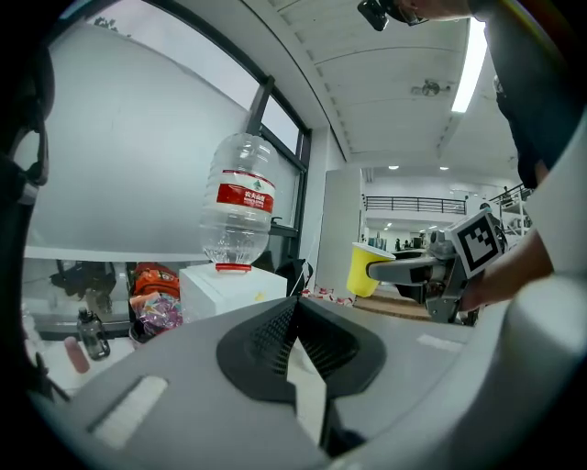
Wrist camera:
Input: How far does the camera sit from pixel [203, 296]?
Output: 26.7 centimetres.
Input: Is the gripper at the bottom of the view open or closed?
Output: The gripper looks open, with a gap between its black fingers.
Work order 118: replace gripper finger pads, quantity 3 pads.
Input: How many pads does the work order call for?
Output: 3 pads
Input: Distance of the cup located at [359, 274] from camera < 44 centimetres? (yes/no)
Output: Yes.
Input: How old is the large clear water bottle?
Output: The photo can't show how old the bottle is.
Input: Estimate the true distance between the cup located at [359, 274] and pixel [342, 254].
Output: 120.2 centimetres.
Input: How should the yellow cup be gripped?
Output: Gently by its sides, without squeezing.
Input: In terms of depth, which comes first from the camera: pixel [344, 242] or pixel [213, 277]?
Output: Pixel [213, 277].
